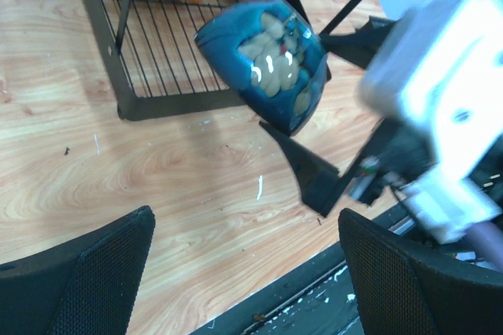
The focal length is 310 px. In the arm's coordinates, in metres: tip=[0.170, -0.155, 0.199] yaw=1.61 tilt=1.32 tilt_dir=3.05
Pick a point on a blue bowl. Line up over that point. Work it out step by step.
Blue bowl: at (259, 44)
Going straight down, the gripper lands at: (153, 259)
Offset right in the picture ≈ 0.013 m
Offset up in the picture ≈ 0.125 m
Picture right, in the arm's axes = (cos(yaw), sin(yaw)) = (cos(1.61), sin(1.61)) = (-0.039, 0.999)
Picture up, in the arm's axes = (-sin(yaw), cos(yaw)) = (-0.999, -0.039)
Move = offset right × picture right + offset up × picture up = 0.013 × (-0.039, 0.999) + 0.125 × (-0.999, -0.039) = (-0.125, 0.008) m
New position = tip + move = (0.170, -0.155) + (-0.125, 0.008) = (0.045, -0.147) m
Distance to move = √((-0.125)² + 0.008²) = 0.125 m
Lined up already (within 0.02 m)? 0.125 ≥ 0.02, so no
